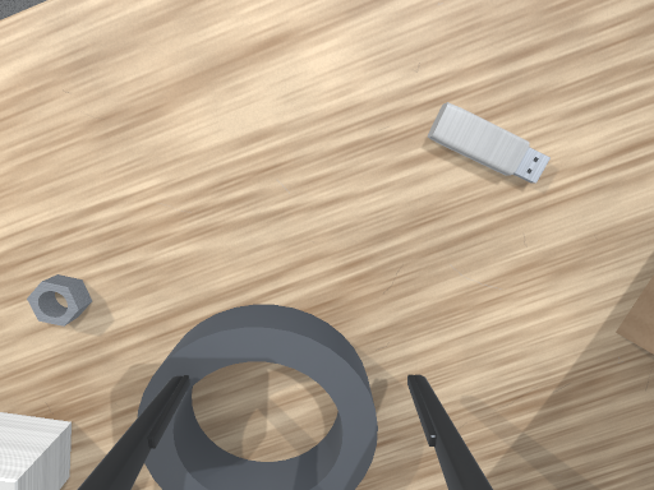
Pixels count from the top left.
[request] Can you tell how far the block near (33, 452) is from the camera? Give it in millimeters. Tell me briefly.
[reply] Looks like 160 millimeters.
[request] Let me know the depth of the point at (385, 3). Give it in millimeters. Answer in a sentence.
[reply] It's roughly 140 millimeters from the lens.
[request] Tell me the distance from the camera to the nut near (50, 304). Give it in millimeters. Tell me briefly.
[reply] 161 millimeters, roughly.
